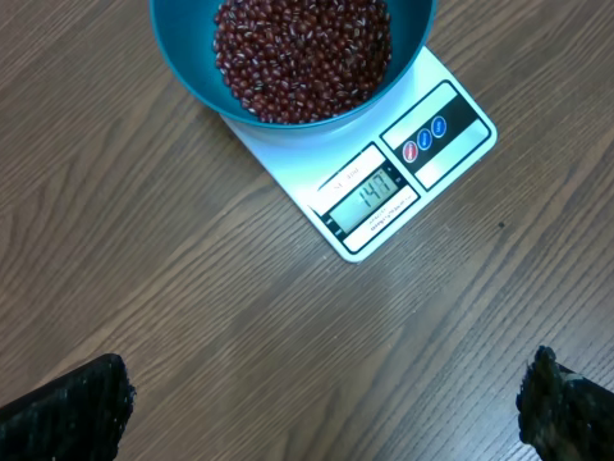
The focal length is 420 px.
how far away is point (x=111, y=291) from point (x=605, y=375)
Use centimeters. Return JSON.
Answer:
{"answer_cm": 38.9}
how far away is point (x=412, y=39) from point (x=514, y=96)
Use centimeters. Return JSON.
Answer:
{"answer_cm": 11.8}
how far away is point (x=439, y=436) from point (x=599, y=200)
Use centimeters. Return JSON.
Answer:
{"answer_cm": 21.9}
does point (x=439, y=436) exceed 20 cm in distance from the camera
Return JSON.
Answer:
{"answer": true}
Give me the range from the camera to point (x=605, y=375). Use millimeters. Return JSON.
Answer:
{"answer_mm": 296}
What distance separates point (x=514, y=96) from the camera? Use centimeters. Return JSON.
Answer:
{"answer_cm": 32.1}
